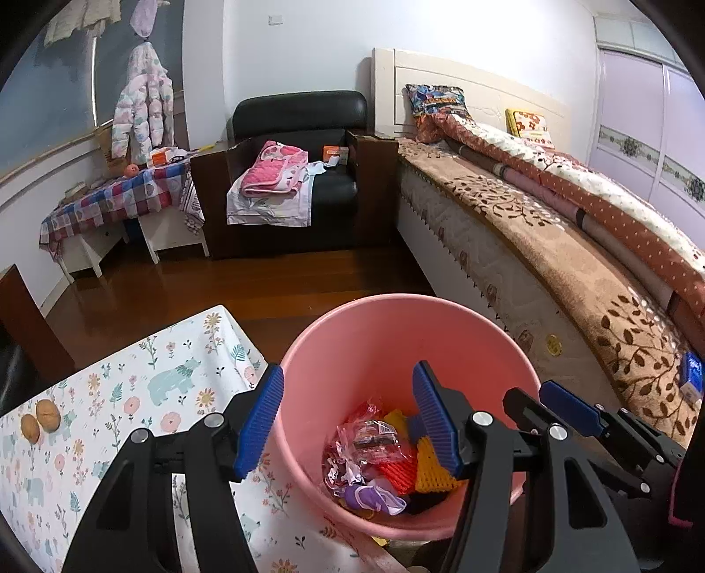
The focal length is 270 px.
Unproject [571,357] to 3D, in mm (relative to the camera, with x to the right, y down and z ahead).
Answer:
(377, 100, 342)

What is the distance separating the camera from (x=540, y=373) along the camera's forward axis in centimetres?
42.0

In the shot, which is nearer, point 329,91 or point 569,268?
point 569,268

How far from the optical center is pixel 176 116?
119.7cm

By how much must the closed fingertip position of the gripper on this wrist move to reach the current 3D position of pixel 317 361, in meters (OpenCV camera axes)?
(-0.029, 0.022, 0.114)

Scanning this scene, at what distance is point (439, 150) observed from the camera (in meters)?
1.092

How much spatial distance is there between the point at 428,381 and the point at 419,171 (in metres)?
0.977

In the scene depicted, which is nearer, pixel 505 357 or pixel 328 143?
pixel 505 357

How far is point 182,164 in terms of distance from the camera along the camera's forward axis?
94.2 cm

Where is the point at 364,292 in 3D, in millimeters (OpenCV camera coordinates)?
(57, -25, 1085)

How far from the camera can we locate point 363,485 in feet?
0.928

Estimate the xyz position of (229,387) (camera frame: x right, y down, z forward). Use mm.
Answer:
(-109, 79, 220)

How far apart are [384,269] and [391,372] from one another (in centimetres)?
89.9

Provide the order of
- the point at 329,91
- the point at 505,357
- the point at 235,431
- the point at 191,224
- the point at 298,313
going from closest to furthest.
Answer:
the point at 235,431 < the point at 505,357 < the point at 298,313 < the point at 191,224 < the point at 329,91

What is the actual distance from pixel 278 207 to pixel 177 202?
20.83 inches

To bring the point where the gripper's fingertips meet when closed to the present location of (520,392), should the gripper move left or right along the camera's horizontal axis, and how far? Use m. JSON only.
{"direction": "right", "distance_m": 0.099}

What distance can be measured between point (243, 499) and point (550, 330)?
20.37 inches

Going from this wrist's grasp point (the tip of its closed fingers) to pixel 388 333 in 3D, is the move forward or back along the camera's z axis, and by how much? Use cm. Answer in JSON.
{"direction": "forward", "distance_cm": 16.0}

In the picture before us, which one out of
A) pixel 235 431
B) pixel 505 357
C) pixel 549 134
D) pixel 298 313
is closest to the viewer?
pixel 235 431

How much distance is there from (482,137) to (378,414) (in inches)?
42.45

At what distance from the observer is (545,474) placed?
0.167 ft

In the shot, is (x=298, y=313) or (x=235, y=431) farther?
(x=298, y=313)

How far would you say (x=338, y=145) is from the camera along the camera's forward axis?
1.319 m

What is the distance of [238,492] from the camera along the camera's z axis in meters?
0.155

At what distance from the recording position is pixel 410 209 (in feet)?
3.498

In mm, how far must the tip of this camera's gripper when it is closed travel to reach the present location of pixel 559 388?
141

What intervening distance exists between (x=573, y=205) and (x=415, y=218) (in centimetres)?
62.2
